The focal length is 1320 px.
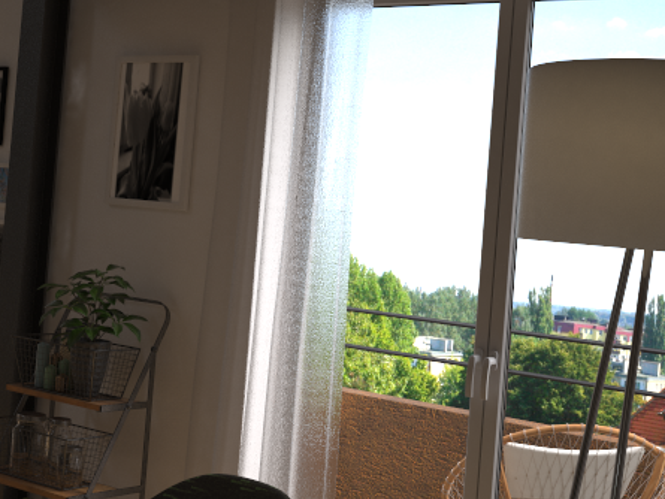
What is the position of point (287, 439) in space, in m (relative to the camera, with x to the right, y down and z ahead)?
(-0.15, 0.64, 4.49)

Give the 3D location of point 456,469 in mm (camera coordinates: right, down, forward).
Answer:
(399, 716, 4441)

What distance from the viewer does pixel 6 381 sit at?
16.8ft

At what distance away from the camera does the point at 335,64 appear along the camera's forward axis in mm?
4410

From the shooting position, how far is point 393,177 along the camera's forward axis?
15.1 feet

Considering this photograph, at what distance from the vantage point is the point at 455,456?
175 inches

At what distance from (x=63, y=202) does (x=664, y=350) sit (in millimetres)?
2400

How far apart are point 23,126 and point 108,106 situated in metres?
0.35

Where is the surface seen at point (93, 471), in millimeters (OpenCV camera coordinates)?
(-917, 850, 5075)

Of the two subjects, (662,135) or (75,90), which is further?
(75,90)

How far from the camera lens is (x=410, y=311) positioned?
4.55 m

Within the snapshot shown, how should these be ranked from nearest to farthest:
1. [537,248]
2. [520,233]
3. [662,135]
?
[662,135]
[520,233]
[537,248]

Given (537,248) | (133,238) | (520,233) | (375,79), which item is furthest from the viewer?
(133,238)

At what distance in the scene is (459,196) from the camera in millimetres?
4454

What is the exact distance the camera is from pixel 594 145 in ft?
6.59

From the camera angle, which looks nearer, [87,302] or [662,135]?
[662,135]

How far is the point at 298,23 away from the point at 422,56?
0.44 m

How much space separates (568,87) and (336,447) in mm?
2525

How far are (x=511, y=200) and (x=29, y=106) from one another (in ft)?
6.44

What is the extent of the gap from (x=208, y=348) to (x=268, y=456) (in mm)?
462

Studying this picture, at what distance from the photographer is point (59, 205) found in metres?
5.23

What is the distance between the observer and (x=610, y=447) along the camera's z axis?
4142mm

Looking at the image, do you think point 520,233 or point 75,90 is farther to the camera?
point 75,90
